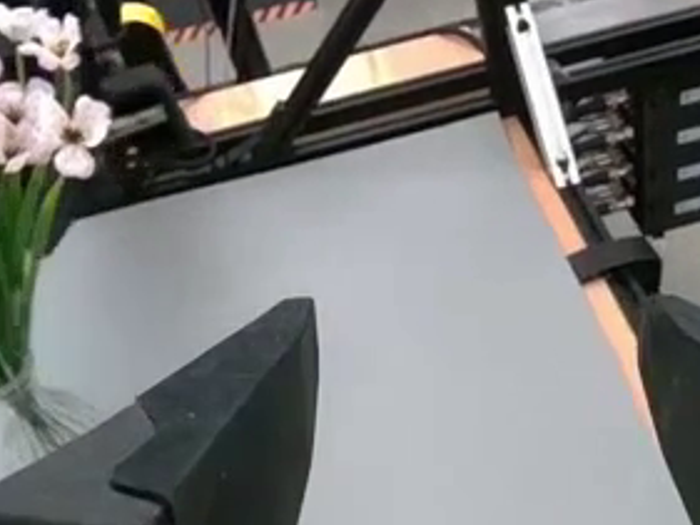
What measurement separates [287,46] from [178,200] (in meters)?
2.063

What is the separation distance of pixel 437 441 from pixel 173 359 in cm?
20.4

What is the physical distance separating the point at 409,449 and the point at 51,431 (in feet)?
0.688

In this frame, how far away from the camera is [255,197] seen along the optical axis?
2.286ft

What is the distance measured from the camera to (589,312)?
530mm

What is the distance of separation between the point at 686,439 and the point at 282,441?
4.6 centimetres

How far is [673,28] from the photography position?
28.65 inches

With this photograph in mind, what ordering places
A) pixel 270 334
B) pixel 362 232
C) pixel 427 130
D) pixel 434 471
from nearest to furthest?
pixel 270 334 → pixel 434 471 → pixel 362 232 → pixel 427 130

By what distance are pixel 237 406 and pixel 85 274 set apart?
630 millimetres

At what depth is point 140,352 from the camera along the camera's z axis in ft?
1.955

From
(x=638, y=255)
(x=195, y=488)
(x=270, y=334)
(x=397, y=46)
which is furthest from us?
(x=397, y=46)

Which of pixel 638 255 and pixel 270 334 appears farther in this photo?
pixel 638 255

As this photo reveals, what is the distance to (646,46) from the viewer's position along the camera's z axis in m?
0.717

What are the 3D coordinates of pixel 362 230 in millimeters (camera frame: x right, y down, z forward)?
(11, -26, 638)

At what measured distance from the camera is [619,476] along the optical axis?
0.445 m

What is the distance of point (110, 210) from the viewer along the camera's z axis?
0.733 m

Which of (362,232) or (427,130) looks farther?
(427,130)

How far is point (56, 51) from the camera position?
0.378m

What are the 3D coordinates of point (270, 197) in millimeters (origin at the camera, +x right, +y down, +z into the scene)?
(-67, -56, 693)

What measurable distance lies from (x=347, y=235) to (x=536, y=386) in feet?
0.679

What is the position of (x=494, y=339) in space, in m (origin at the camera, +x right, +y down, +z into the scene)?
(0.096, 0.050, 0.533)

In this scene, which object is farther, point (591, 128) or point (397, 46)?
point (397, 46)

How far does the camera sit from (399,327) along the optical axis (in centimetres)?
55.9
